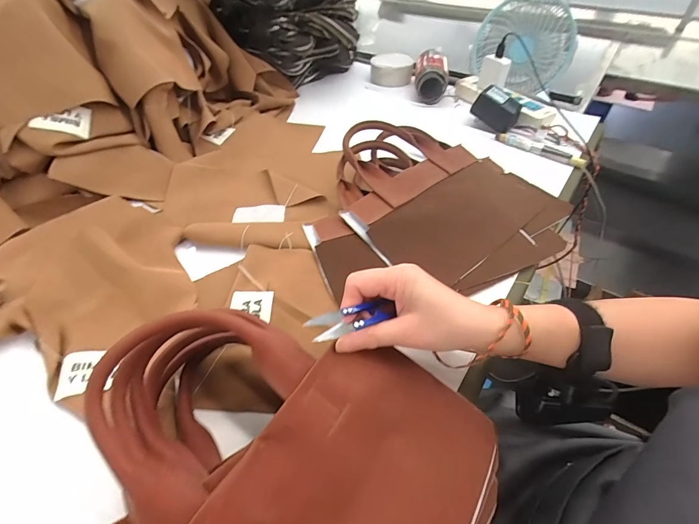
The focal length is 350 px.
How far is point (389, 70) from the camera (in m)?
0.761
